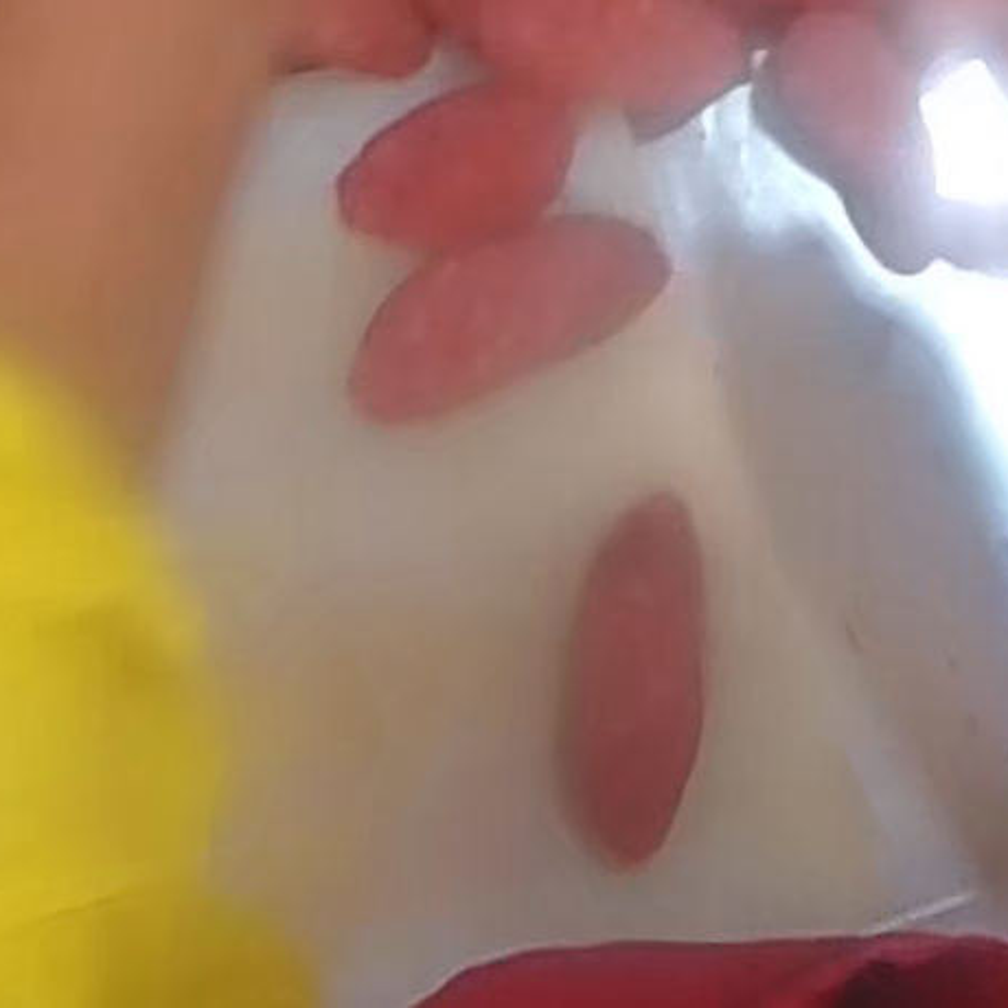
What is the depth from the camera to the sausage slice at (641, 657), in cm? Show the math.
Edges: (634, 506), (634, 866)
Actual size parallel to the image plane ≈ 10.6 cm
Size in pixels = 866 - 506 = 360 px
Focal length ≈ 1630 px
Depth = focal length · actual size / size in pixels = 1630 · 10.6 / 360 = 48.0 cm
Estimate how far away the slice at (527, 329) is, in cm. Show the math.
Edges: (350, 383), (656, 240)
Actual size parallel to the image plane ≈ 10.0 cm
Size in pixels = √((656 - 350)² + (383 - 240)²) = 338 px
Depth = focal length · actual size / size in pixels = 1630 · 10.0 / 338 = 48.2 cm
